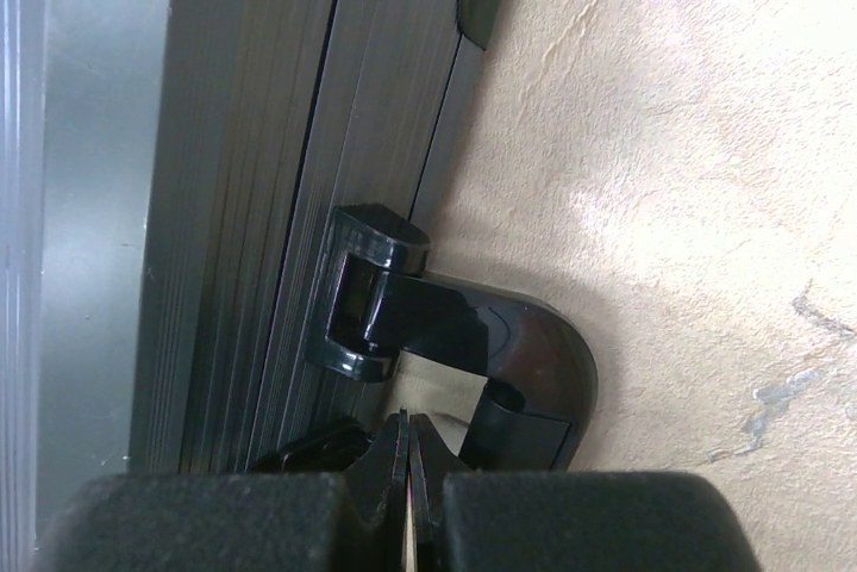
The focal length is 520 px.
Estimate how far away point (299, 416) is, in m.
0.13
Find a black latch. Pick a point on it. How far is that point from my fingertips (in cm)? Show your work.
Where the fingertips would meet: pixel (409, 420), depth ≈ 14.6 cm
Black latch: pixel (480, 328), depth ≈ 11.3 cm
Ahead = object depth − fingertip depth = 11.3 − 14.6 = -3.3 cm
Right of the fingertips ≈ 1.6 cm
Down from the fingertips ≈ -2.8 cm
Total distance = √(ahead² + right² + down²) = √((-3.3)² + 1.6² + (-2.8)²) = 4.6 cm
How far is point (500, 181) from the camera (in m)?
0.14
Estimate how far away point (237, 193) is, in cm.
8.6
